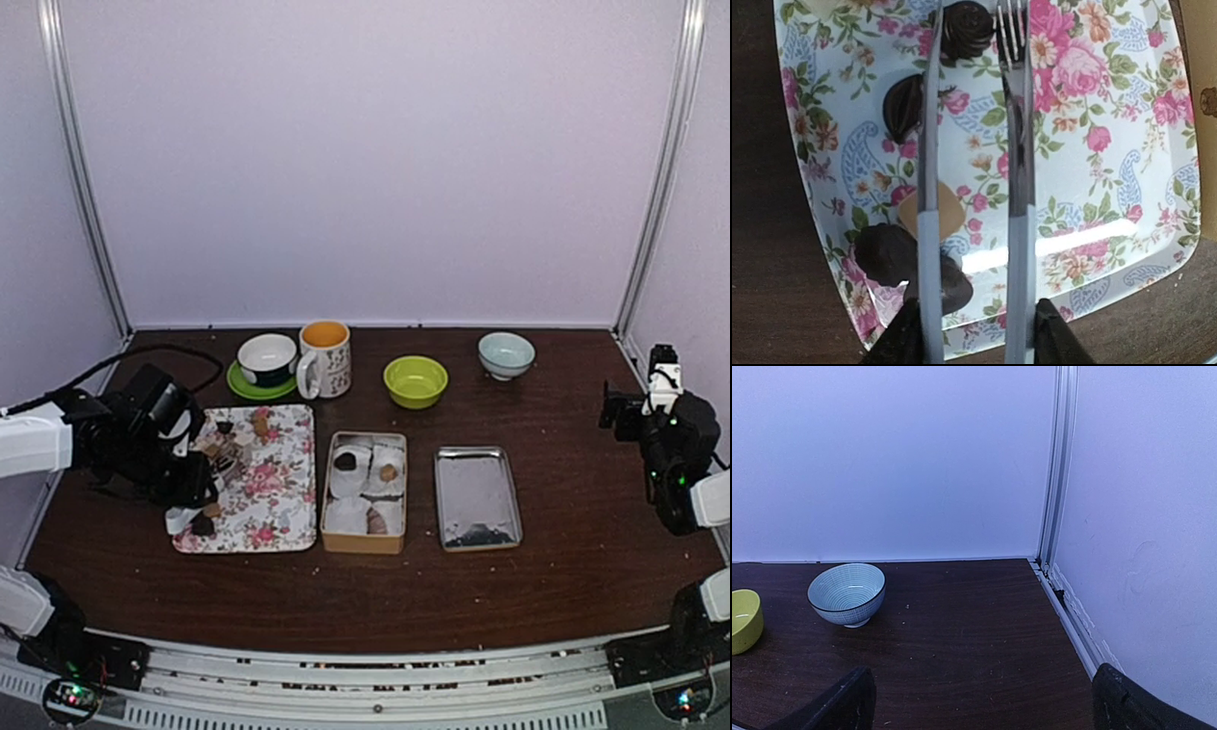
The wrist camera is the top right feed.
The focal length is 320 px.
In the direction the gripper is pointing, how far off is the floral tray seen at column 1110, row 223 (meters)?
0.076
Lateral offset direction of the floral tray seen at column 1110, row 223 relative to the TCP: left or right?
right
